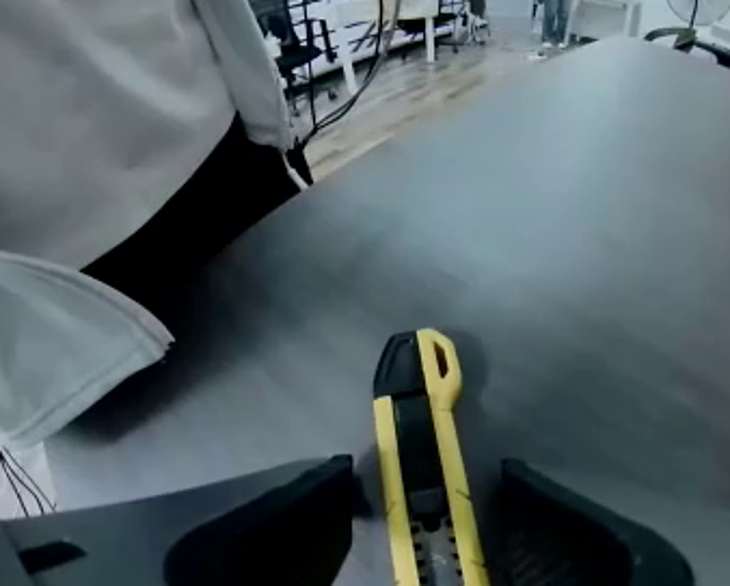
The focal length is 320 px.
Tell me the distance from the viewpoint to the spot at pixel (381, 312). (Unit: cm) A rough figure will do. 16cm
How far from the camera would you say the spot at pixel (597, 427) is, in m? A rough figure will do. 0.10m
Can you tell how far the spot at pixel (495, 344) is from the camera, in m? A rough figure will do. 0.13m
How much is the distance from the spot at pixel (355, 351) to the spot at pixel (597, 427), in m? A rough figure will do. 0.10m
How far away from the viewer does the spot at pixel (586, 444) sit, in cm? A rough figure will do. 9cm
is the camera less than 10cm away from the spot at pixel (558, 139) no
